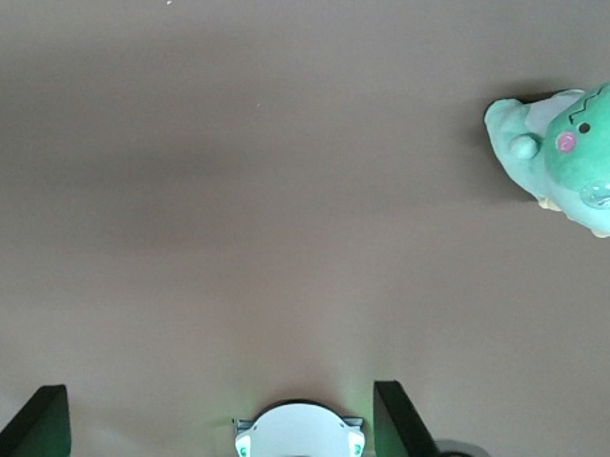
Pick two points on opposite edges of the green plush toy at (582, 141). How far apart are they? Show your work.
Physical size ≈ 11.6 cm
Edges: (582, 90), (582, 226)
Apparent size = 226 - 90 = 136 px
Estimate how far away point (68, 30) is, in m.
0.529
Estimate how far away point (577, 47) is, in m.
0.518
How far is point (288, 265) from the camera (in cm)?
64.1
